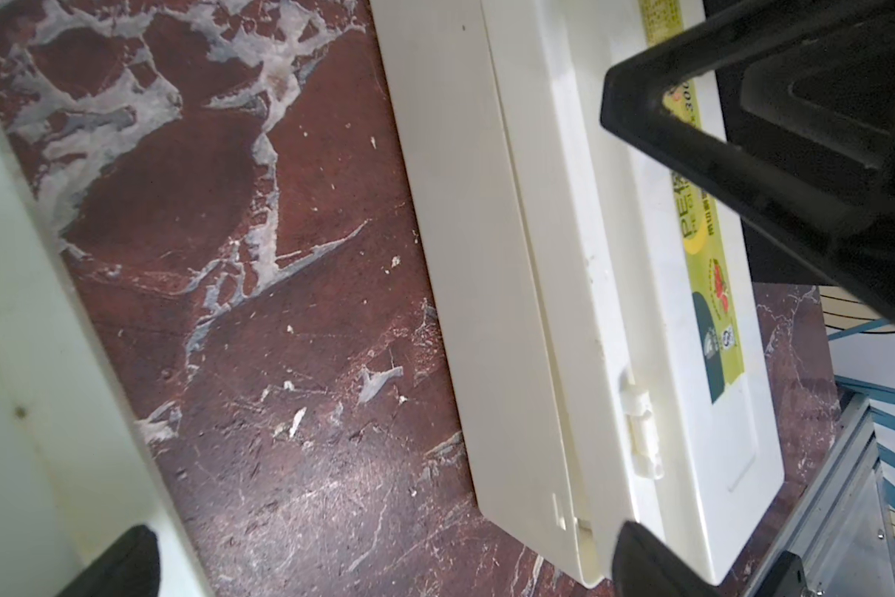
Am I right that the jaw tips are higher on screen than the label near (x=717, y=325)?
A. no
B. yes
A.
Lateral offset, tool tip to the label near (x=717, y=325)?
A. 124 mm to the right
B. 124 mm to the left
A.
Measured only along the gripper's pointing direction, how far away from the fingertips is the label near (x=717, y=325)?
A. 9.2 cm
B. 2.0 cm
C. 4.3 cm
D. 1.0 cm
A.
